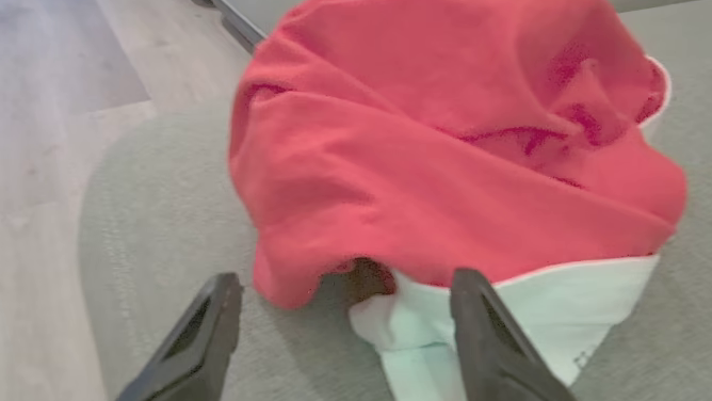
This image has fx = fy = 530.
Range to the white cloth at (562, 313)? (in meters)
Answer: 0.176 meters.
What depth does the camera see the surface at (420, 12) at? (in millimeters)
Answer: 187 millimeters.
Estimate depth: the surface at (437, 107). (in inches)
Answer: 7.6 inches.
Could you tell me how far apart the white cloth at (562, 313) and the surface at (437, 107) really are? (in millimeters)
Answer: 82 millimeters.
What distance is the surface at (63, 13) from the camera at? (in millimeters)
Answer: 1668 millimeters.
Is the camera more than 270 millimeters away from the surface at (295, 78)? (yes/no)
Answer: No.
